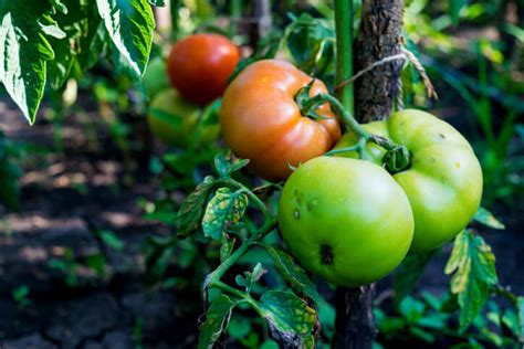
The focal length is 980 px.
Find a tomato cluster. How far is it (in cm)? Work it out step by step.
Location: (346, 186)
Edge pixels: (222, 106), (459, 232)
Apparent size = √((459 - 222)² + (232 - 106)²) = 268 px
Physical size ≈ 16.4 cm
Distance from the camera = focal length · physical size / apparent size = 980 · 16.4 / 268 = 60.0 cm
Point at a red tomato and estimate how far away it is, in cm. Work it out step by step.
Location: (202, 66)
Edge pixels: (178, 91), (229, 40)
Apparent size = √((229 - 178)² + (91 - 40)²) = 72 px
Physical size ≈ 6.8 cm
Distance from the camera = focal length · physical size / apparent size = 980 · 6.8 / 72 = 92.6 cm
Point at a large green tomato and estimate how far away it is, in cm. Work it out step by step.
Location: (430, 173)
Edge pixels: (397, 113), (461, 230)
Apparent size = √((461 - 397)² + (230 - 113)²) = 133 px
Physical size ≈ 8.3 cm
Distance from the camera = focal length · physical size / apparent size = 980 · 8.3 / 133 = 61.2 cm
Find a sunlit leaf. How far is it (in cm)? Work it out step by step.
Location: (488, 219)
Edge pixels: (475, 213), (504, 228)
Apparent size = √((504 - 475)² + (228 - 213)²) = 33 px
Physical size ≈ 2.3 cm
Distance from the camera = focal length · physical size / apparent size = 980 · 2.3 / 33 = 68.3 cm
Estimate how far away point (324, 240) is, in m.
0.576
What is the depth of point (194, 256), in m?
0.954
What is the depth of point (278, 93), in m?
0.651
